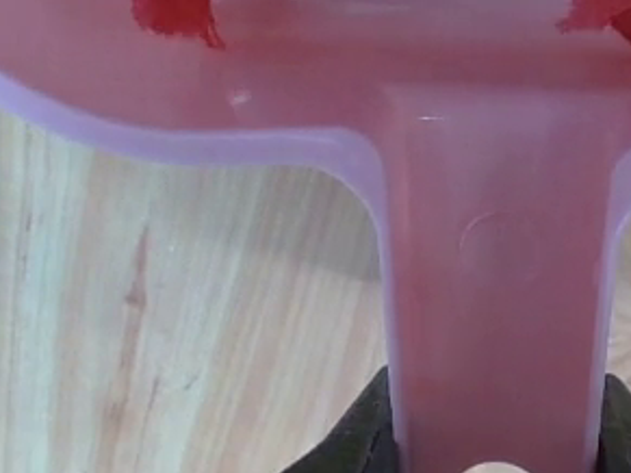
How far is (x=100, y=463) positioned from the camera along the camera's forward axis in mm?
222

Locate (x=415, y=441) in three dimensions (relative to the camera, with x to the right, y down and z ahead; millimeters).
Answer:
(12, 24, 111)

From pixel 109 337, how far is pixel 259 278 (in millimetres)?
37

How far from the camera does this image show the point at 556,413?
10.6cm

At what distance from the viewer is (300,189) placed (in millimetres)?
158

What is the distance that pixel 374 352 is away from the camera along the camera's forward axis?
0.589ft

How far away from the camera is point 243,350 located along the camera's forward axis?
0.614ft

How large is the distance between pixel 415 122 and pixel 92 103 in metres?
0.035

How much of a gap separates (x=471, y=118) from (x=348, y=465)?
40mm

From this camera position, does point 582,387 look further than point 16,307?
No

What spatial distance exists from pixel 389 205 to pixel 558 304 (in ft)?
0.072

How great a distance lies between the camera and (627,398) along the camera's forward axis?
12.0cm

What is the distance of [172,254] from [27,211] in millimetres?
25

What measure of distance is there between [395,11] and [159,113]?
37 millimetres

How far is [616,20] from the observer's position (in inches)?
4.26

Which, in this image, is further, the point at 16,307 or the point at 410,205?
the point at 16,307

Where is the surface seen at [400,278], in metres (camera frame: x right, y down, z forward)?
(0.010, 0.005, 0.107)

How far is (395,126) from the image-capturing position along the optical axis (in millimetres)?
103

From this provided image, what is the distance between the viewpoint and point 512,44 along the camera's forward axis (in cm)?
11.8

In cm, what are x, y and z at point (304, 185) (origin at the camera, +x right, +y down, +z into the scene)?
(-0.1, -0.8, 15.7)
